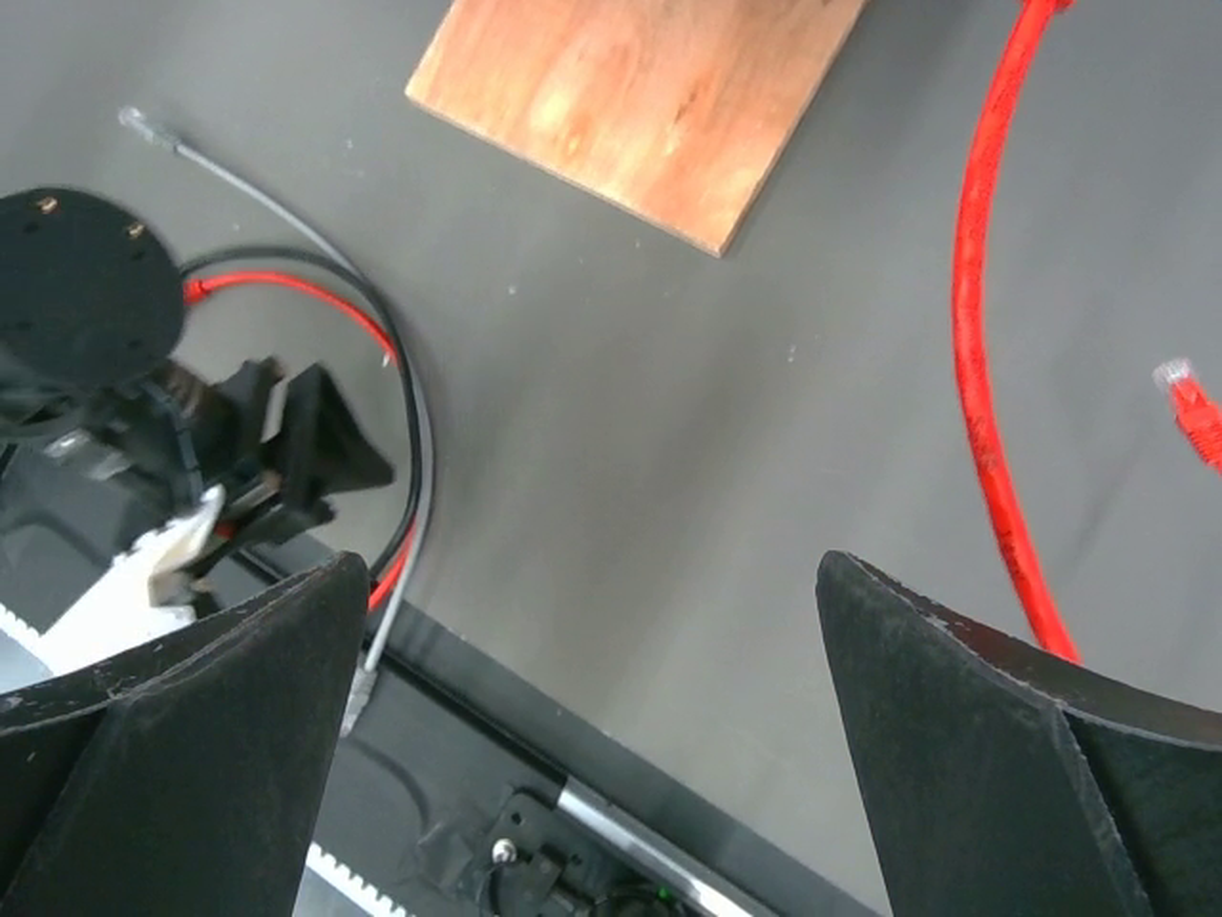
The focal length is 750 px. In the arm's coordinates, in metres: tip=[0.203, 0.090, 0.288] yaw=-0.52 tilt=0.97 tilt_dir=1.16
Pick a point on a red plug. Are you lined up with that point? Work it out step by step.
Red plug: pixel (1198, 415)
Where the gripper would land if it went straight down: (678, 544)
Offset right in the image: about 0.271 m
Offset up in the image: about 0.069 m
Image right, in the arm's axes = (cos(yaw), sin(yaw)) = (cos(-0.52), sin(-0.52)) = (0.868, -0.497)
Image up, in the arm's axes = (-sin(yaw), cos(yaw)) = (0.497, 0.868)
Move = offset right * image right + offset up * image up = 0.271 * (0.868, -0.497) + 0.069 * (0.497, 0.868) = (0.270, -0.075) m
New position = tip + move = (0.203, 0.090) + (0.270, -0.075) = (0.473, 0.015) m
Length of the move = sqrt(0.270^2 + (-0.075)^2) = 0.280 m
Lined up (within 0.02 m)? 0.280 >= 0.02, so no
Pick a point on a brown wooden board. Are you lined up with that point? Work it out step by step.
Brown wooden board: pixel (659, 104)
Where the gripper would land if it went straight down: (678, 544)
Offset right in the image: about -0.008 m
Offset up in the image: about 0.254 m
Image right, in the arm's axes = (cos(yaw), sin(yaw)) = (cos(-0.52), sin(-0.52)) = (0.868, -0.497)
Image up, in the arm's axes = (-sin(yaw), cos(yaw)) = (0.497, 0.868)
Move = offset right * image right + offset up * image up = -0.008 * (0.868, -0.497) + 0.254 * (0.497, 0.868) = (0.119, 0.224) m
New position = tip + move = (0.203, 0.090) + (0.119, 0.224) = (0.322, 0.314) m
Length of the move = sqrt(0.119^2 + 0.224^2) = 0.254 m
Lined up (within 0.02 m)? 0.254 >= 0.02, so no
